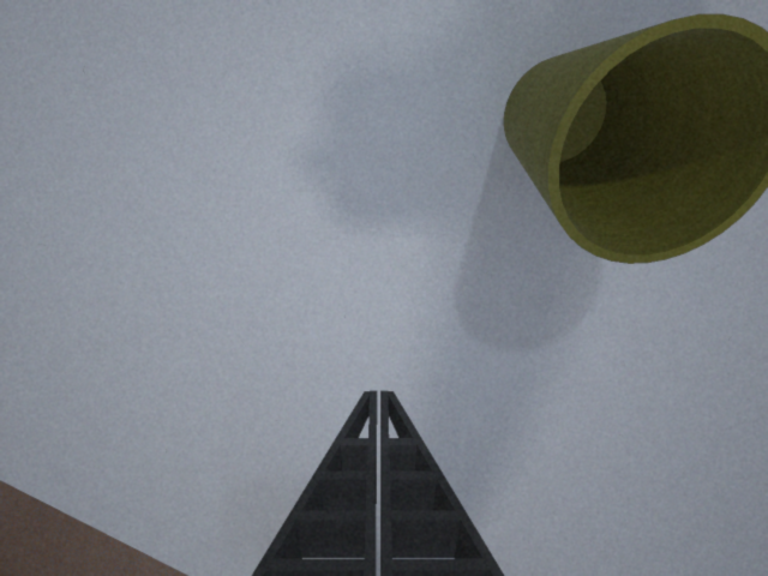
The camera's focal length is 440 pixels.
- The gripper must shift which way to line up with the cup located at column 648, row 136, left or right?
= right
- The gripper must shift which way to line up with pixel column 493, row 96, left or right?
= right
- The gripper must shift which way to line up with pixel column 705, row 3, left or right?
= right
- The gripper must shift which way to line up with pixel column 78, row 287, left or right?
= left
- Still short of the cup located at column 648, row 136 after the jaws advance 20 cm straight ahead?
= No.
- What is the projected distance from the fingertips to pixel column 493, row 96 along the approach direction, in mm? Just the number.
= 109
